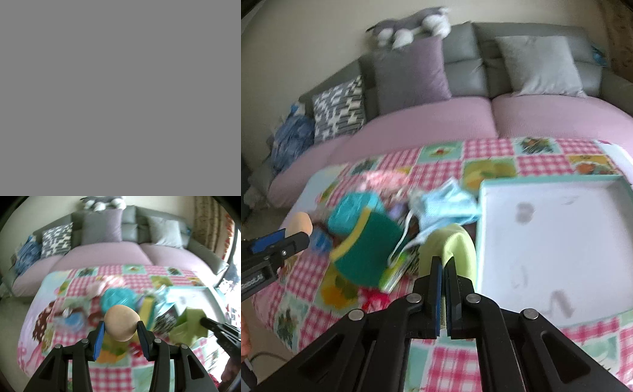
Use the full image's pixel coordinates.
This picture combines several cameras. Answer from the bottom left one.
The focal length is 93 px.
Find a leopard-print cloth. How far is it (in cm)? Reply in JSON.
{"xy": [164, 321], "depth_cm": 23.9}
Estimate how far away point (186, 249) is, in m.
0.89
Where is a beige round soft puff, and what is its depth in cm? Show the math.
Position in the image: (121, 324)
Edge pixels: (105, 313), (135, 332)
Apparent size = √((135 - 105)² + (332 - 313)²) = 36 px
True size ≈ 4.8 cm
Distance = focal length × true size / apparent size = 93 × 4.8 / 36 = 12.4 cm
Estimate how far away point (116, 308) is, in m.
0.13
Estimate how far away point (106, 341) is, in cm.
24.5
